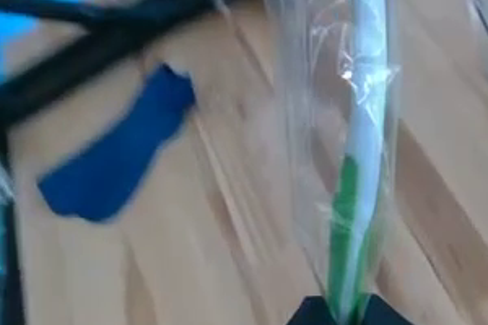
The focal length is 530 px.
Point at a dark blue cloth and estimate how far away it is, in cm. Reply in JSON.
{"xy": [88, 186], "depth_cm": 54.7}
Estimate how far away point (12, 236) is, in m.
0.57
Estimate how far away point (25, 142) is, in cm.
63.5
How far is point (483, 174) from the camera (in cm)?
41.6
